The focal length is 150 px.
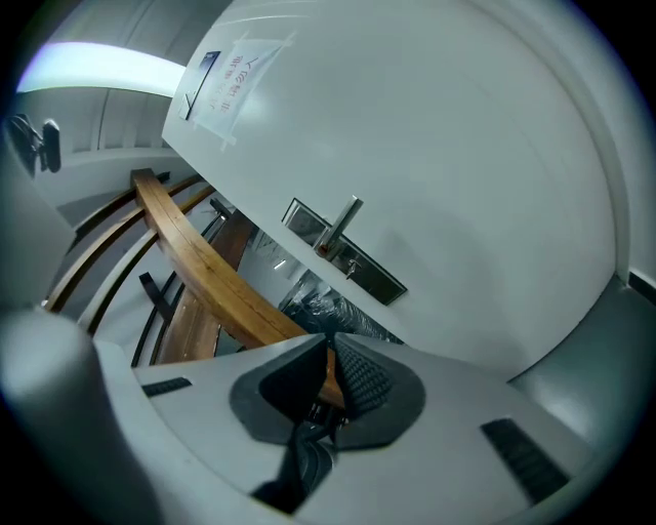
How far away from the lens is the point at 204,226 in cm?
245.2

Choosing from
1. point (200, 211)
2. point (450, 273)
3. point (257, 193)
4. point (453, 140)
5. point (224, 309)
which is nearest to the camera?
point (453, 140)

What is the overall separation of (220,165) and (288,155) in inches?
9.38

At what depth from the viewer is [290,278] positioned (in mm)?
3010

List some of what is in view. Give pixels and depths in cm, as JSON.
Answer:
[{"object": "small stub", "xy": [353, 270], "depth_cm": 35.7}]

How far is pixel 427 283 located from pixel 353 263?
0.181m

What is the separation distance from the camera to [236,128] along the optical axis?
0.302 metres

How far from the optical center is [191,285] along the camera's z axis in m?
0.519

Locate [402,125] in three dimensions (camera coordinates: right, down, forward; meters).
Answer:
(0.135, -0.251, 0.217)

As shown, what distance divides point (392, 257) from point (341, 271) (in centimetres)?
12.0

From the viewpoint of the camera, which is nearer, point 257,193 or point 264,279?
point 257,193

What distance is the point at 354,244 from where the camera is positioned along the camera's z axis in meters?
0.336

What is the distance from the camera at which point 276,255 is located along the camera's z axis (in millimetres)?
3148

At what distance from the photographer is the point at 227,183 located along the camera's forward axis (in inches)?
14.68

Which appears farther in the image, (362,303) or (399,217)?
(362,303)

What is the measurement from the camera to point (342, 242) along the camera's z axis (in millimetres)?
336

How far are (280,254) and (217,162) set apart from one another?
9.614 ft

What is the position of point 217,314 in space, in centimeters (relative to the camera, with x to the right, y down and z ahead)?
(-44.2, 21.0, 51.9)
